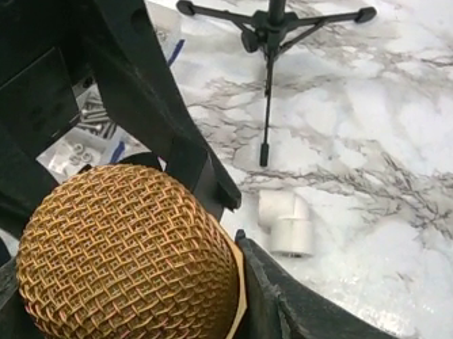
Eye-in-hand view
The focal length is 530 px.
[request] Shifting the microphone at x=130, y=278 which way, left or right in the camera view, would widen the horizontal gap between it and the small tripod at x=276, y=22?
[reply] left
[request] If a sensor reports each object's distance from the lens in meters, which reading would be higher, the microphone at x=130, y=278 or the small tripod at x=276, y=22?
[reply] the small tripod
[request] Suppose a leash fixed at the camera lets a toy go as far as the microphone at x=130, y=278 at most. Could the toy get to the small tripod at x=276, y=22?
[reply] no
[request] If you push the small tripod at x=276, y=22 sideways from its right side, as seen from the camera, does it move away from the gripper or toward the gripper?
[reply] toward the gripper
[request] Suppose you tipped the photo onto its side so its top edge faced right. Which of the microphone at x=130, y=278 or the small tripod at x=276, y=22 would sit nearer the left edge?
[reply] the microphone
